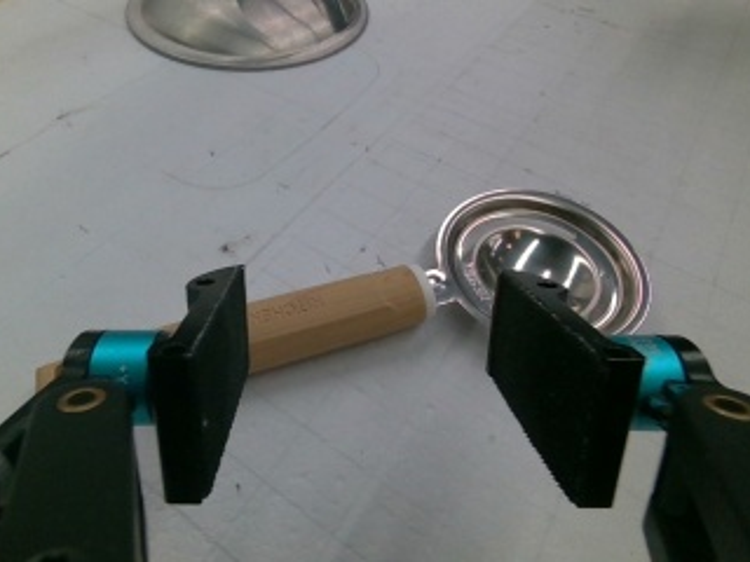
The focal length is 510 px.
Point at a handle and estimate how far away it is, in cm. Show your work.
Position in the image: (329, 317)
Opposite edges: (328, 285), (346, 348)
Size in pixels = sqrt((346 - 328)^2 + (348 - 285)^2) = 66 px
Real size: about 2.1 cm
Distance = focal length * real size / size in pixels = 510 * 2.1 / 66 = 16.2 cm
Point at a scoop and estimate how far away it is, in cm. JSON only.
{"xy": [523, 230], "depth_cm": 19.4}
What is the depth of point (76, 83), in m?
0.260
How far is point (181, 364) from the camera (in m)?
0.071
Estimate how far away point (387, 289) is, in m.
0.164
